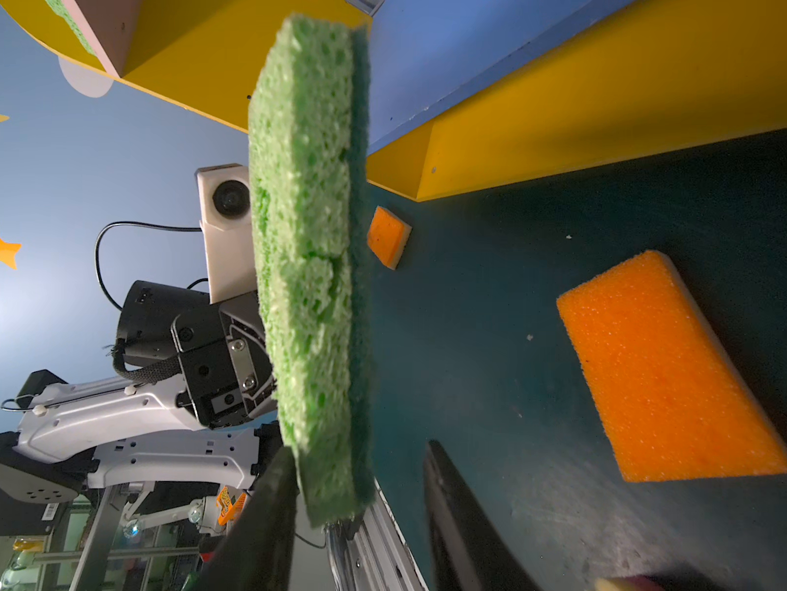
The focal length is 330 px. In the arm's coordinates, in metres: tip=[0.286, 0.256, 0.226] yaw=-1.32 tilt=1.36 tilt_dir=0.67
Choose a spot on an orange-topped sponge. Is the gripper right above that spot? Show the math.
Orange-topped sponge: pixel (686, 425)
Going straight down, the gripper lands at: (709, 488)
Offset right in the image ≈ 0.013 m (measured in the arm's xy plane; from this camera angle, the point appears left of the landing spot)
Offset up in the image ≈ 0.025 m
Image right, in the arm's axes = (cos(yaw), sin(yaw)) = (cos(-1.32), sin(-1.32)) = (0.248, -0.969)
Image up, in the arm's axes = (-sin(yaw), cos(yaw)) = (0.969, 0.248)
Move = offset right * image right + offset up * image up = 0.013 * (0.248, -0.969) + 0.025 * (0.969, 0.248) = (0.027, -0.006) m
New position = tip + move = (0.286, 0.256) + (0.027, -0.006) = (0.313, 0.250) m
Distance to move = sqrt(0.027^2 + (-0.006)^2) = 0.028 m
Lined up (within 0.02 m)? 0.028 >= 0.02, so no
